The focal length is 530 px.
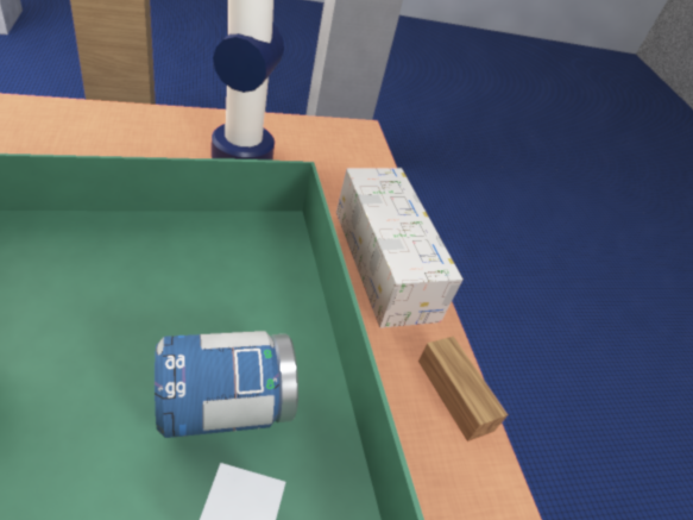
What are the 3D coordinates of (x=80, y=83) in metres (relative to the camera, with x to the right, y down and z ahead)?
(-1.063, -0.702, 2.073)

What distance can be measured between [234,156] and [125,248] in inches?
7.34

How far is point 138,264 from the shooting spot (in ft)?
1.788

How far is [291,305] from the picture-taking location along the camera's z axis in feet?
1.798

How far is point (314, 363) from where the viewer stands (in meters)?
0.503

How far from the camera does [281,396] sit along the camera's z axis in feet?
1.332

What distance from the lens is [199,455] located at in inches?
16.51

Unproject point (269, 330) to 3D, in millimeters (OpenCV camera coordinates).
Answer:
(-76, 69, 520)

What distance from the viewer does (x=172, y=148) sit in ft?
2.308

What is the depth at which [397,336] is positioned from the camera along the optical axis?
0.551m

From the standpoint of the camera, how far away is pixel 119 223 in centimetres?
58.2

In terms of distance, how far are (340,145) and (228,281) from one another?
12.70 inches

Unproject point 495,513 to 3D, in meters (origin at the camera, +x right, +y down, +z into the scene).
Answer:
(0.120, 0.206, 0.440)

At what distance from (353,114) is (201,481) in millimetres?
1575

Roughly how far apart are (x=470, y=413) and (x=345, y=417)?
109 mm

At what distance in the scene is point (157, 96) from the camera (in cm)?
211.4

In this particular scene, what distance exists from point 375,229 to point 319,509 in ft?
0.894

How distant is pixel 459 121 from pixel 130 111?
6.355ft
